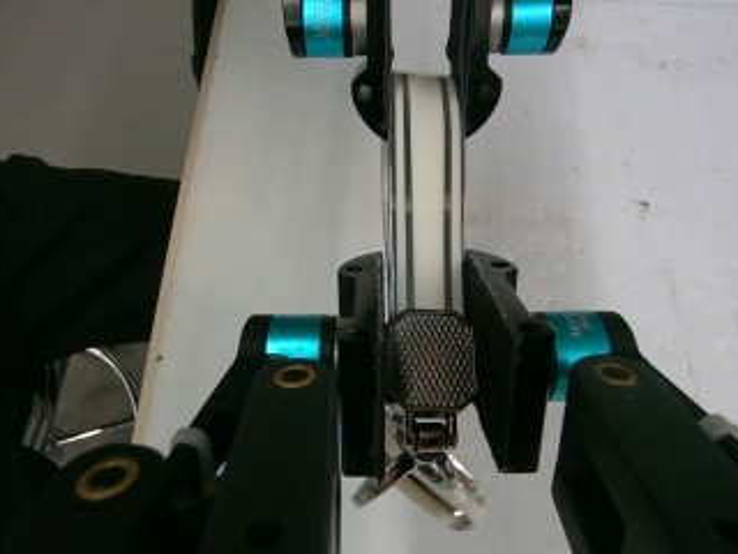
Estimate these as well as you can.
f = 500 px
farther item, pixel <178, 125> vs pixel <377, 35>	pixel <178, 125>
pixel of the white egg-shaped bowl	not found
strap in view	yes
nearer to lens (the metal clasp / pixel <305, 167>)	the metal clasp
